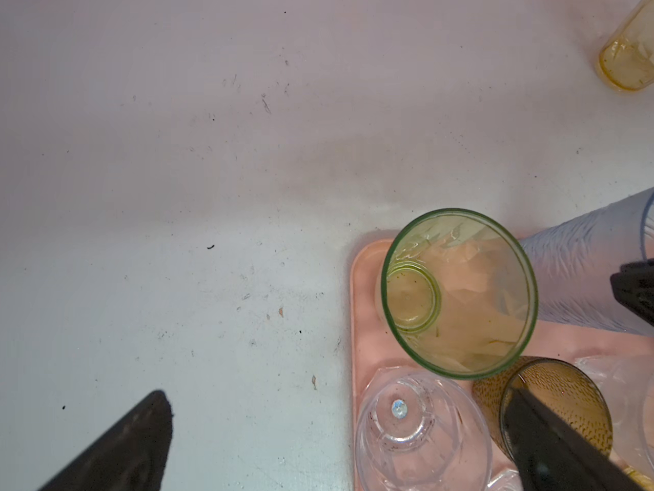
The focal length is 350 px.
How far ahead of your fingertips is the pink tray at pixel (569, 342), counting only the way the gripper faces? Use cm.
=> ~17 cm
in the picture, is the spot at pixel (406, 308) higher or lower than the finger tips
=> higher
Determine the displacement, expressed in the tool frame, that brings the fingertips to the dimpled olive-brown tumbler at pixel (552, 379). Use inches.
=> right by 6 in, down by 4 in, forward by 4 in
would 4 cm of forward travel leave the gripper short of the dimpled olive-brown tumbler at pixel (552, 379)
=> yes
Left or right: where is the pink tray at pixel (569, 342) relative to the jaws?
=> right
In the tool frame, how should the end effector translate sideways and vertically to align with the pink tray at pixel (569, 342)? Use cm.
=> right by 21 cm, down by 15 cm
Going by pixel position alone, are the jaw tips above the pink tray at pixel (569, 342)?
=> no
